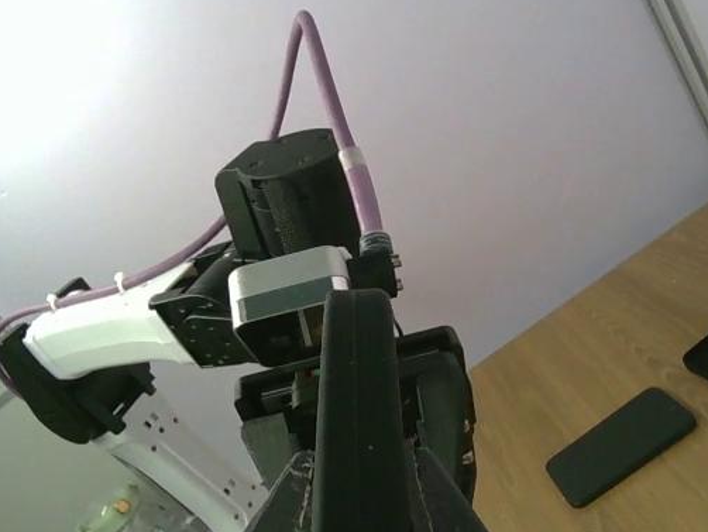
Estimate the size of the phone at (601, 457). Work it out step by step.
Real size ≈ 14.8 cm
Opposite edges: (558, 489), (679, 402)
Size in the image = sqrt((679 - 558)^2 + (489 - 402)^2) = 149 px
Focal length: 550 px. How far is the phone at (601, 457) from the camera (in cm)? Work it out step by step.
Distance from the camera = focal length * real size / size in the image = 550 * 14.8 / 149 = 54.6 cm
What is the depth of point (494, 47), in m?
0.738
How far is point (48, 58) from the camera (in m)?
0.697
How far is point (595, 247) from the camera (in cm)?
84.9
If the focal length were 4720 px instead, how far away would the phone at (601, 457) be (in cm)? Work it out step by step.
Distance from the camera = focal length * real size / size in the image = 4720 * 14.8 / 149 = 468.8 cm
